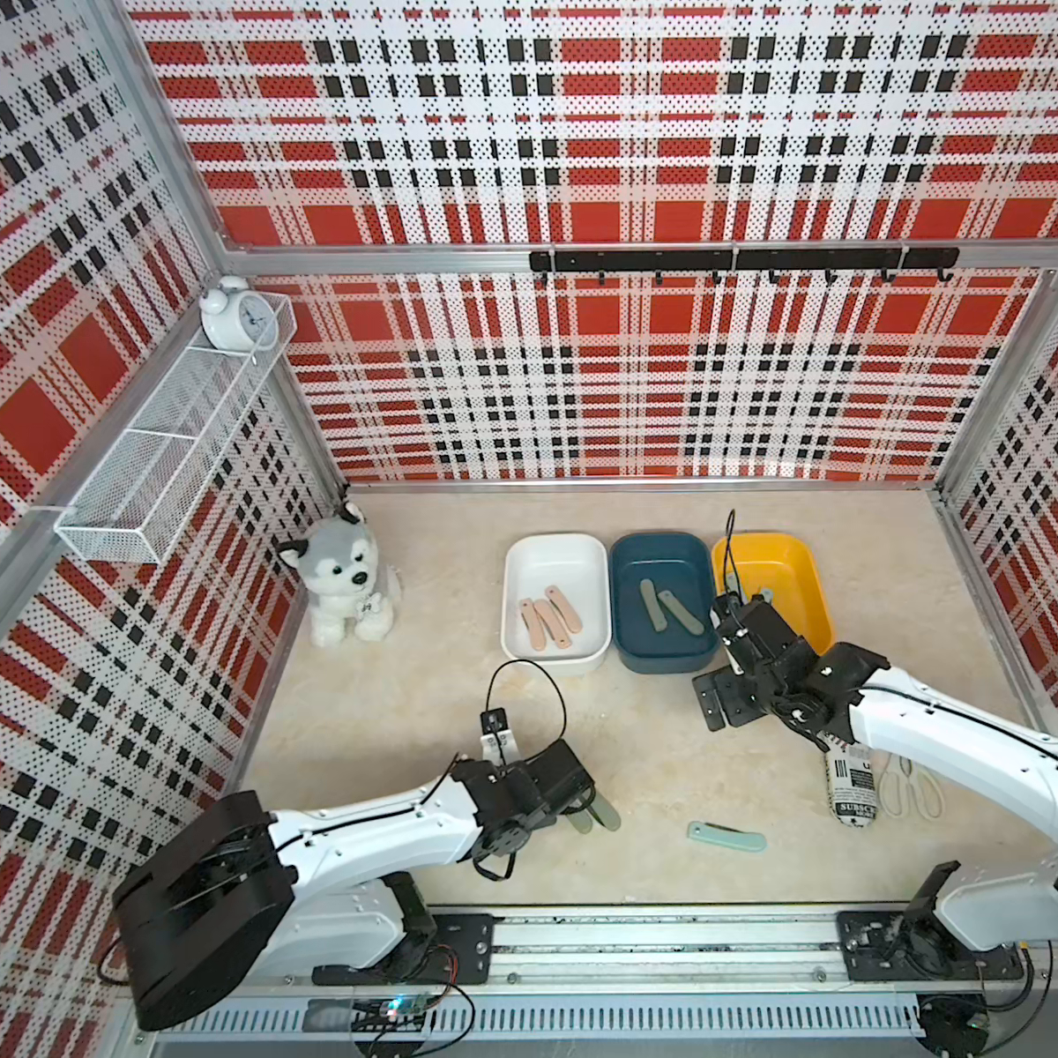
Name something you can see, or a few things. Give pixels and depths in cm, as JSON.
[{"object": "olive knife", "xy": [694, 625], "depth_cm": 103.2}, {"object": "olive knife", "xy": [648, 589], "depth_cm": 107.6}]
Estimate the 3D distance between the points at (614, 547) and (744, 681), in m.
0.384
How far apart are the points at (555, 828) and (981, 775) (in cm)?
53.9
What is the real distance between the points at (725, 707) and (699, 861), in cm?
22.2
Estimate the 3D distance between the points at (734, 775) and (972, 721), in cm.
43.6
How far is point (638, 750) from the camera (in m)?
0.904
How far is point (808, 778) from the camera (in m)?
0.886
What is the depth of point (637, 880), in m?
0.805
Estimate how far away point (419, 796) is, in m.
0.559
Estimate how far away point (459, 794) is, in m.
0.591
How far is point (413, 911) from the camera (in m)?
0.658
